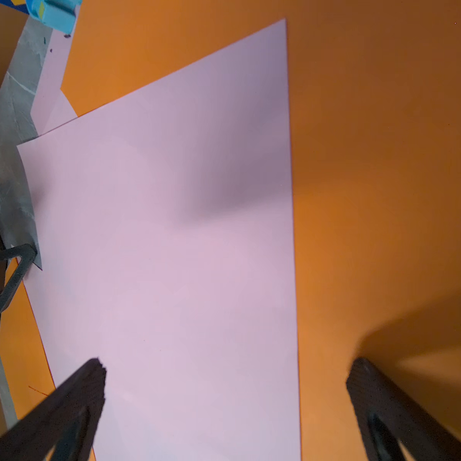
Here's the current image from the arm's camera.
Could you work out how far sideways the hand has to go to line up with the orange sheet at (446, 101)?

Right by 2.5 inches.

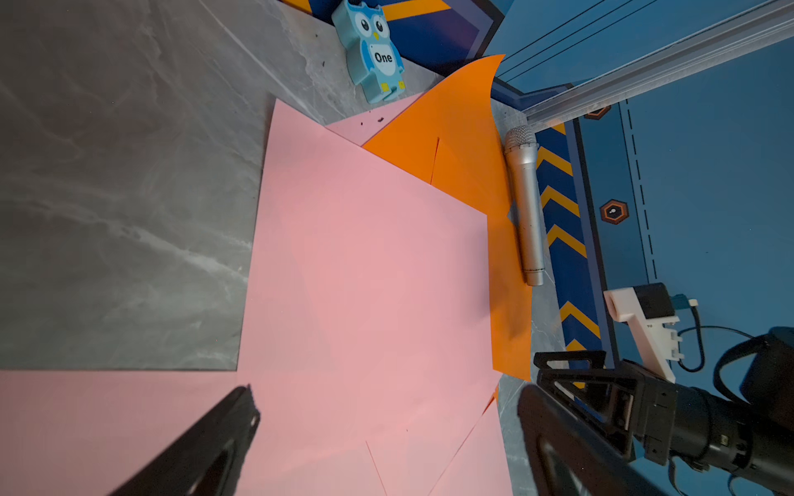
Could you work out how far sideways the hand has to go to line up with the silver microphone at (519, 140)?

Right by 7.8 inches.

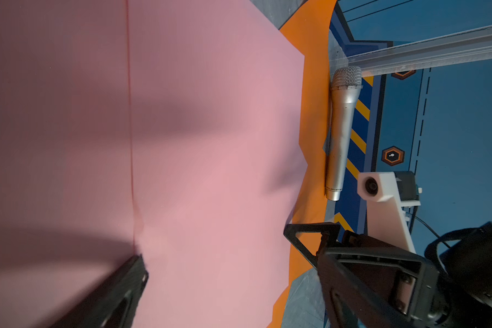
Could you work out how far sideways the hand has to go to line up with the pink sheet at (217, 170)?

Left by 0.4 inches.

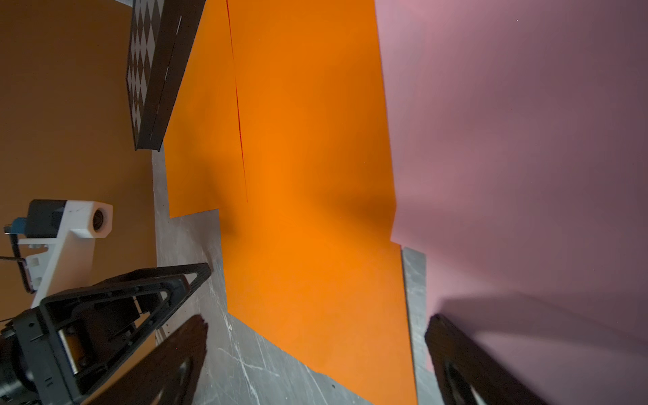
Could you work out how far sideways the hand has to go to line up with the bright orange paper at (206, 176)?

Left by 5.5 inches.

